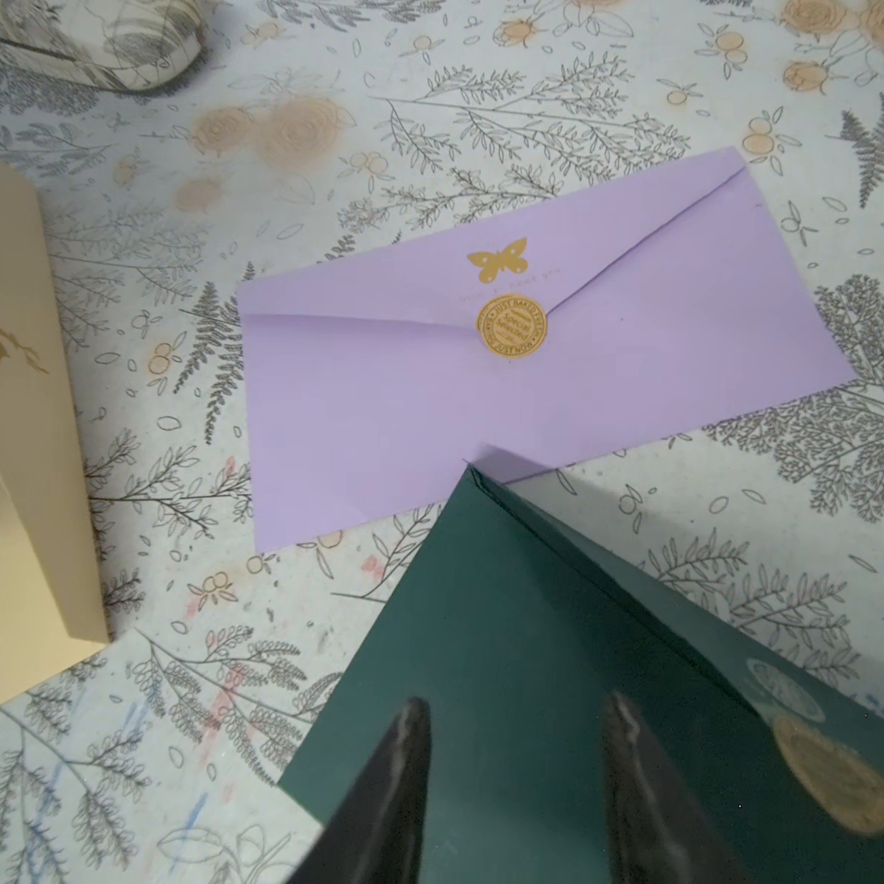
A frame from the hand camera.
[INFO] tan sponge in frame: NO
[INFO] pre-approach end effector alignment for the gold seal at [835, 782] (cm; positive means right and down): (+6, +1)
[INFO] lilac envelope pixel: [503, 397]
